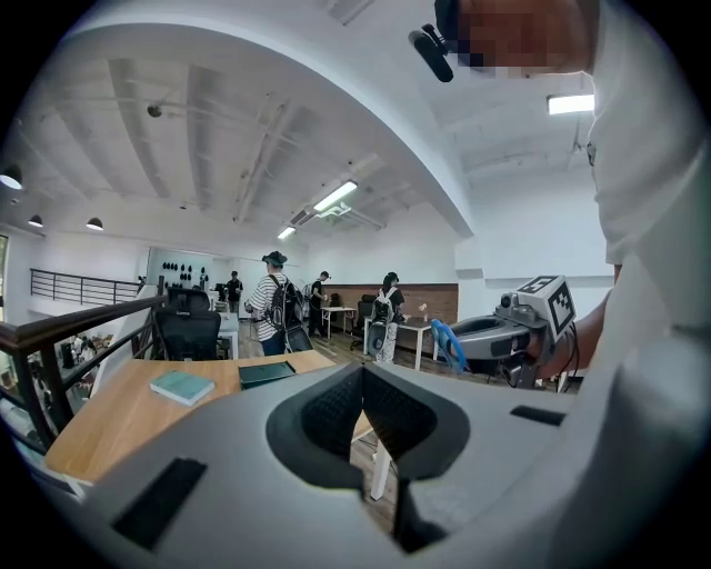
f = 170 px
### Which is the more distant of point (374, 240) and point (338, 247)?
point (338, 247)

### Estimate how far point (380, 377) lies from point (374, 240) in the physical scene. I need it in m. No need to be exact.
4.2

### closer one? point (360, 179) / point (380, 377)
point (380, 377)

### How far does the camera sit from point (451, 197) (m)? No need to be exact.
1.5

### distance from camera to point (423, 321) (m)? No need to be exact.
2.8

### distance from point (400, 379) to point (360, 179) (m)? No need to be exact.
3.4

### What is the true 3D distance from point (338, 247) to point (423, 321) (m)? No need to be exact.
3.4

